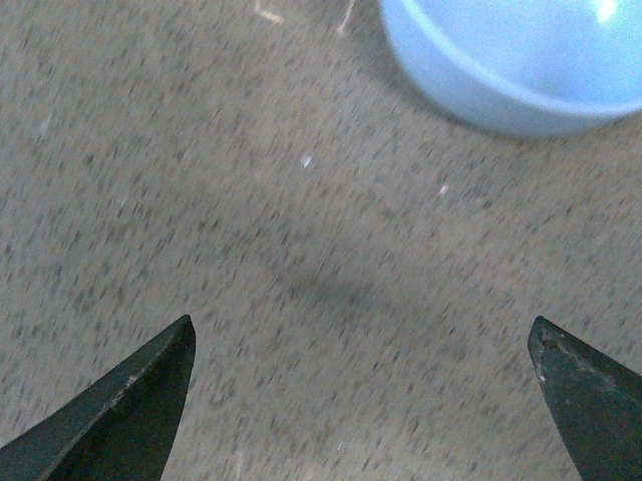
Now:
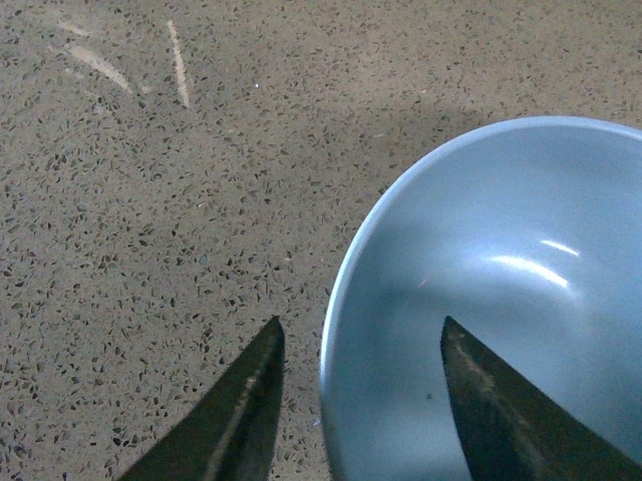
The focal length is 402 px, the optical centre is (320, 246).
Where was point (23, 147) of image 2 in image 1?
out of view
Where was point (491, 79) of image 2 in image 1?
out of view
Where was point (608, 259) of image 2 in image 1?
out of view
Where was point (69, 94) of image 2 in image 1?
out of view
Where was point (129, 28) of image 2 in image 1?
out of view
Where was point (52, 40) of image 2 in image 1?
out of view
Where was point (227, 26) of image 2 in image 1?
out of view
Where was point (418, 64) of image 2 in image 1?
out of view
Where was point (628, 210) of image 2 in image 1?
out of view
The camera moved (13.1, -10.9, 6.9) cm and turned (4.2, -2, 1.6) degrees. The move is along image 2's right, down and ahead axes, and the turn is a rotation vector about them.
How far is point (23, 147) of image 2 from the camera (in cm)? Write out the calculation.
Same point in image 1: out of view, so can't triangulate
Depth ≈ 15.2 cm
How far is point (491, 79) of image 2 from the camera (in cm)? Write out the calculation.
Same point in image 1: out of view, so can't triangulate
Depth ≈ 18.1 cm
